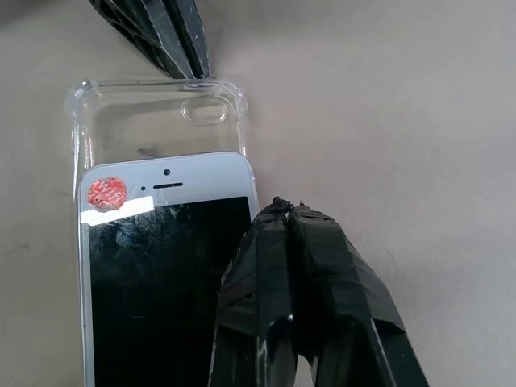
If the white smartphone were dragged vertically to the bottom of the photo, would the bottom-left quarter contain it? Format: JSON -> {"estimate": "yes"}
Hit the white smartphone from its right side, as seen in the image: would it move toward the picture's middle? Format: JSON -> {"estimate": "no"}
